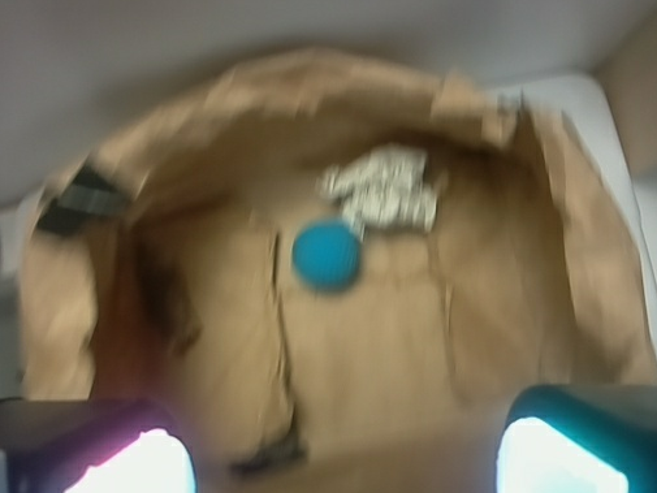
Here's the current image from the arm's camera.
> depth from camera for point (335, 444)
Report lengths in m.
0.25m.
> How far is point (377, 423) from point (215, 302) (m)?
0.12m.
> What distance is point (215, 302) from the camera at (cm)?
26cm.
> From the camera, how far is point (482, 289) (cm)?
26cm.
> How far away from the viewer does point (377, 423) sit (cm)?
25cm.
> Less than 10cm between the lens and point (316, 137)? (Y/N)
N.
